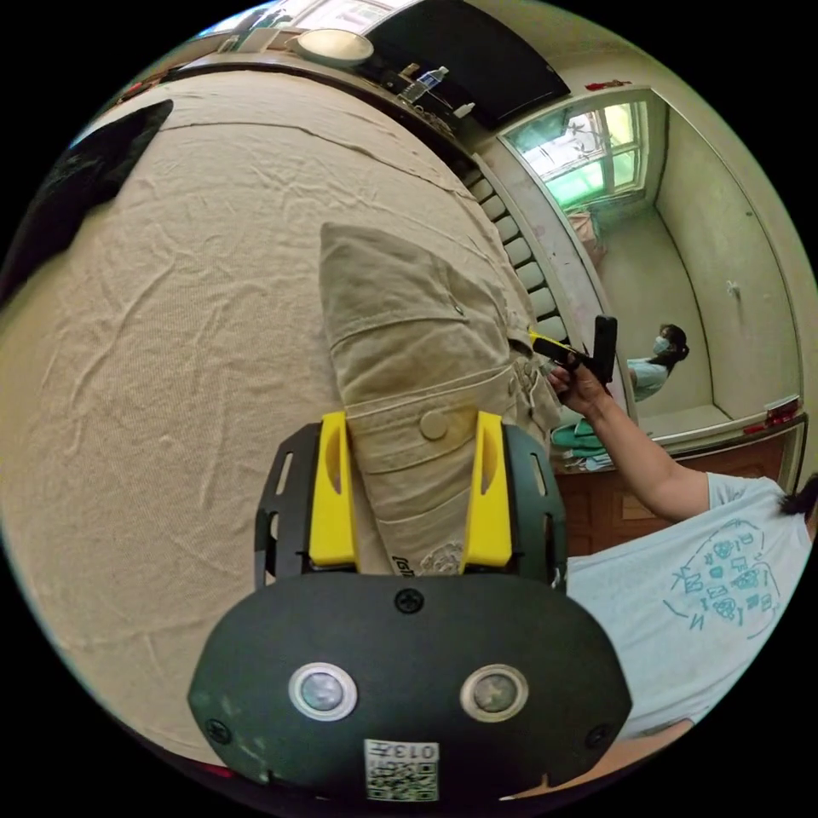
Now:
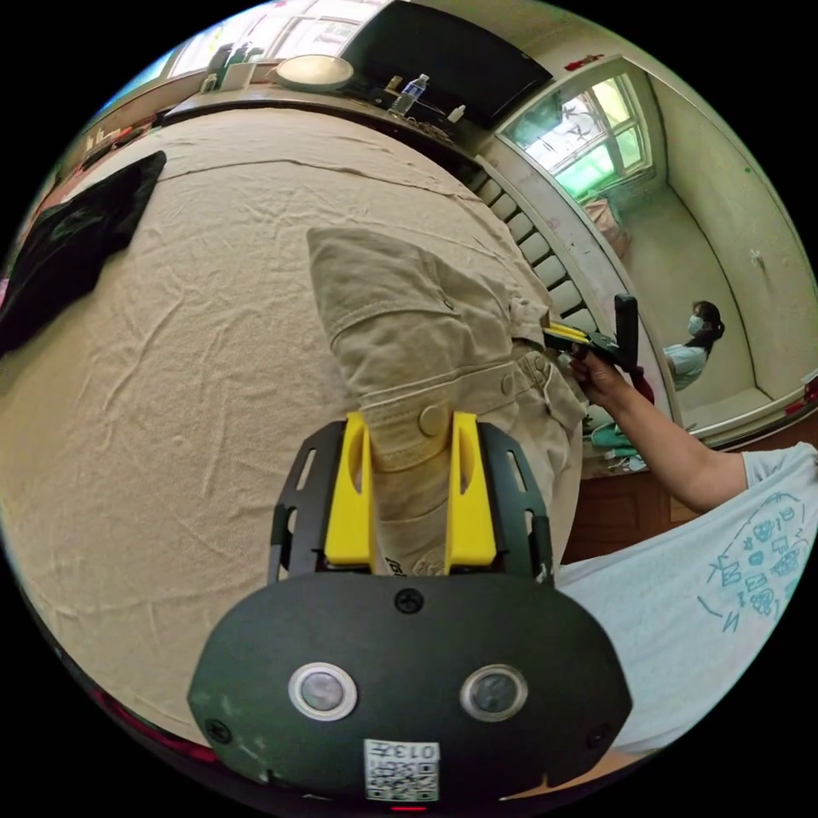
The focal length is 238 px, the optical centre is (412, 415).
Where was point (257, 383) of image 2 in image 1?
[262, 373]
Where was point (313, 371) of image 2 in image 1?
[323, 364]
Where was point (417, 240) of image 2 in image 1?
[423, 235]
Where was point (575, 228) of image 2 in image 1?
[559, 239]
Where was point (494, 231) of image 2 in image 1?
[486, 232]
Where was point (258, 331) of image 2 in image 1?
[262, 313]
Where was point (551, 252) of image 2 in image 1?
[532, 258]
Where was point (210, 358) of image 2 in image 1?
[205, 340]
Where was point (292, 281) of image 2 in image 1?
[301, 259]
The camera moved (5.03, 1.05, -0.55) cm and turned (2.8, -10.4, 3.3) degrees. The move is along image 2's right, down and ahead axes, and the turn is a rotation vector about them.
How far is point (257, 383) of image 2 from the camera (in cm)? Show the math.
In image 1: (262, 373)
Lens distortion: too large to triangulate
Estimated depth: about 17.7 cm
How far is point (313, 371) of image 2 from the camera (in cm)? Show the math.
In image 1: (323, 364)
Lens distortion: small
Corrected for the turn = (323, 364) rotated by (-2.8, 10.4, -3.3) degrees = (368, 382)
Shift in x = 368 - 313 = 55 px
Pixels from centre = 368 - 412 = -44 px
Depth = (focal length * move right - pixels from centre * move ahead) / shift = (238 * 5.03 - (-44) * (-0.55)) / 55 = (1197.14 - 24.2) / 55 = 1172.94 / 55 = 21.3 cm
